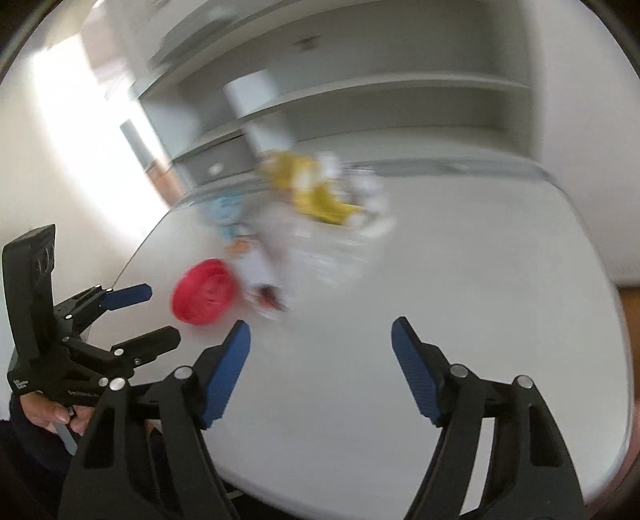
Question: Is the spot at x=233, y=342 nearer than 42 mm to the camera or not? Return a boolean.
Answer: false

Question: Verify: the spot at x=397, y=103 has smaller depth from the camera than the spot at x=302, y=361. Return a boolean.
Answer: false

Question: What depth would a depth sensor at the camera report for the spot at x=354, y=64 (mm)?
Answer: 350 mm

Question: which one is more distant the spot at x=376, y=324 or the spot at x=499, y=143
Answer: the spot at x=499, y=143

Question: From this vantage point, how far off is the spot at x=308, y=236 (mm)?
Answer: 280 mm

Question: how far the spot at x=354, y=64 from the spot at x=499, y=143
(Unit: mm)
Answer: 302 mm

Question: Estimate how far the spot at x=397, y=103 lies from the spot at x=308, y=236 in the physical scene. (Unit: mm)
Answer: 344 mm

